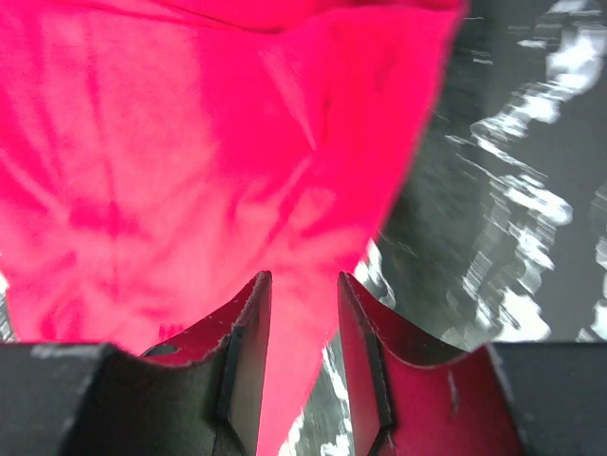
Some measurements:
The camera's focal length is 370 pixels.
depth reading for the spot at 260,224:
0.213 m
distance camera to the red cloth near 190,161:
0.200 m
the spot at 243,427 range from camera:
0.085 m
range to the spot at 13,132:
0.200 m
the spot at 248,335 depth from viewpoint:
0.091 m
